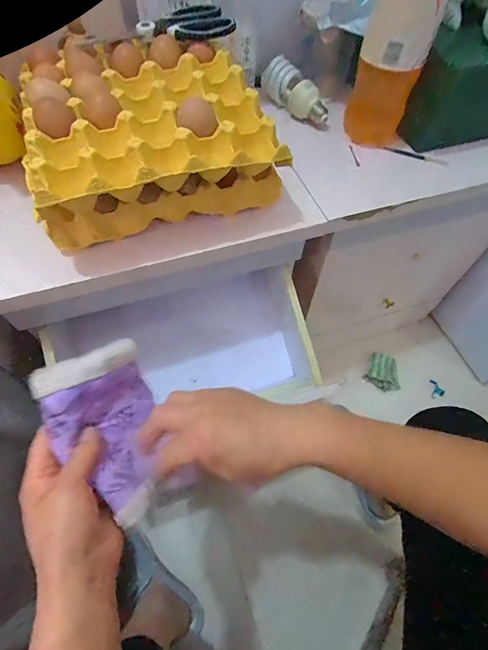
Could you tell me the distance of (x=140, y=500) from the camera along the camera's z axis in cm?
27.5

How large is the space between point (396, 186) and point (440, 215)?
0.10 metres

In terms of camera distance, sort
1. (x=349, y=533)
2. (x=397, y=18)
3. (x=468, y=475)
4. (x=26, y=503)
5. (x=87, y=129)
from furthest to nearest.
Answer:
(x=349, y=533), (x=397, y=18), (x=87, y=129), (x=468, y=475), (x=26, y=503)

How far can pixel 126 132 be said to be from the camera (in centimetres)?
37.7

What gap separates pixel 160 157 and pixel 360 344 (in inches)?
26.03

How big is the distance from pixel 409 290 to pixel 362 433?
0.65 m

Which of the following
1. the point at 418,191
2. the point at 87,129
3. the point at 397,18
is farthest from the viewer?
the point at 418,191

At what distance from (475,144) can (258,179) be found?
449 mm

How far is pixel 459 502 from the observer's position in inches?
10.30

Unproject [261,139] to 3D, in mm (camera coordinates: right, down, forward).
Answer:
(19, -212, 388)

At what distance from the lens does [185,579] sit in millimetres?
635

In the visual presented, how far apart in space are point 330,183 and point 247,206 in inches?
12.65

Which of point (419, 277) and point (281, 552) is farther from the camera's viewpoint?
point (419, 277)

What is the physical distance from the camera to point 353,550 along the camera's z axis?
25.54 inches

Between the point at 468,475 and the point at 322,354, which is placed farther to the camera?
the point at 322,354

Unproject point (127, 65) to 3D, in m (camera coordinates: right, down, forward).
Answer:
(-0.148, -0.329, 0.430)

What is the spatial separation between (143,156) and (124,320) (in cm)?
26.1

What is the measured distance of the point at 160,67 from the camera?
434 millimetres

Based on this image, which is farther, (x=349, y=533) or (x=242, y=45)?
(x=349, y=533)

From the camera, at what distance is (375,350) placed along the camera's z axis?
851mm

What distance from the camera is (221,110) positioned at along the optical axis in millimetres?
399

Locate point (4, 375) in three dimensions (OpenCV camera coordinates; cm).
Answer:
(-30.0, 6.3, 42.6)

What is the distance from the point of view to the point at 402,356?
0.85 m
